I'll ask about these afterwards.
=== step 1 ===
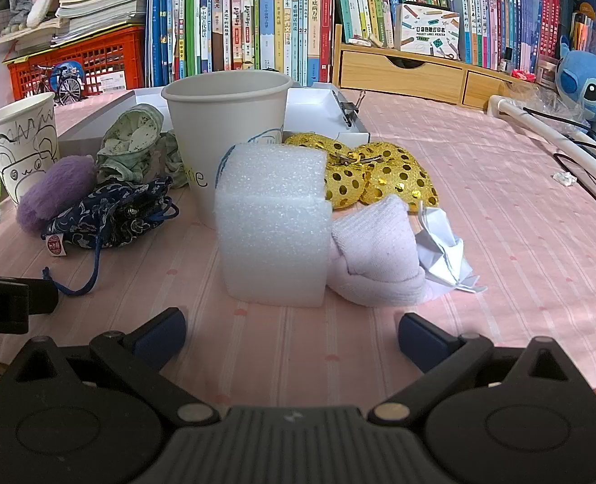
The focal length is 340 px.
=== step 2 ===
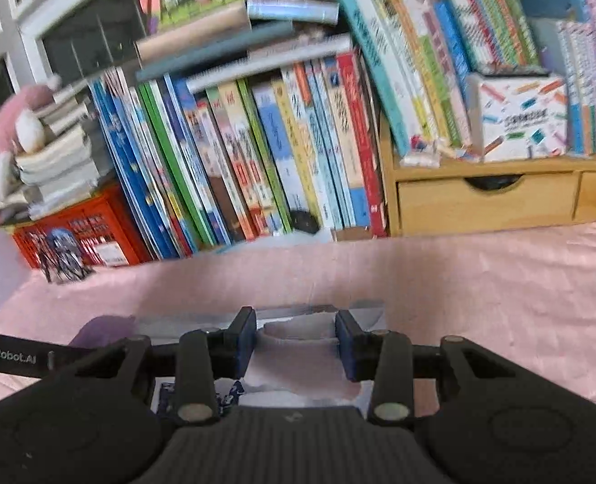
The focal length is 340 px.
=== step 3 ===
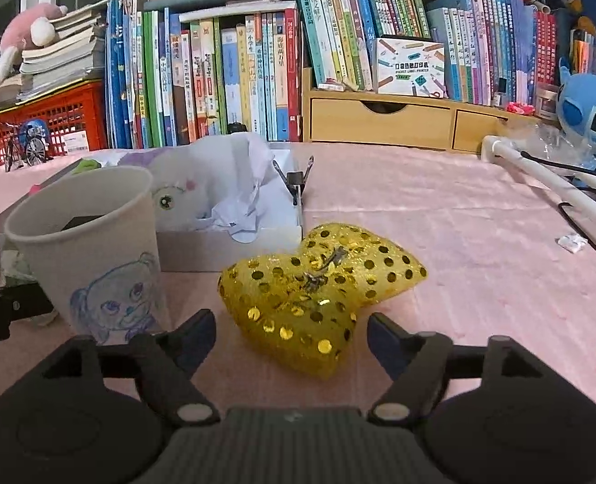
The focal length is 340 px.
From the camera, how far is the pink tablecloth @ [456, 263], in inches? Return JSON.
{"result_in": 9.3}
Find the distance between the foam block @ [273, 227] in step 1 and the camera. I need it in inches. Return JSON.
{"result_in": 5.3}
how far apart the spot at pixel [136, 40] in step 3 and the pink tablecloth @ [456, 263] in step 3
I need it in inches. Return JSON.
{"result_in": 23.0}
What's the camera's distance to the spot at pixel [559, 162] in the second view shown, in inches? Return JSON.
{"result_in": 11.8}
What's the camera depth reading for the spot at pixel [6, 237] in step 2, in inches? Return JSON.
{"result_in": 20.6}
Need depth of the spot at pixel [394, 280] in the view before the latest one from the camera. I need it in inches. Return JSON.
{"result_in": 13.7}
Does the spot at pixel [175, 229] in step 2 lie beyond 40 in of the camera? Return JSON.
{"result": false}
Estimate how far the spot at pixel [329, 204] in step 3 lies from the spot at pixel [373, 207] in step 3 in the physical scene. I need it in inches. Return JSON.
{"result_in": 1.7}
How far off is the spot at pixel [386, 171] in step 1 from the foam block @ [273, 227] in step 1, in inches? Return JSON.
{"result_in": 4.8}
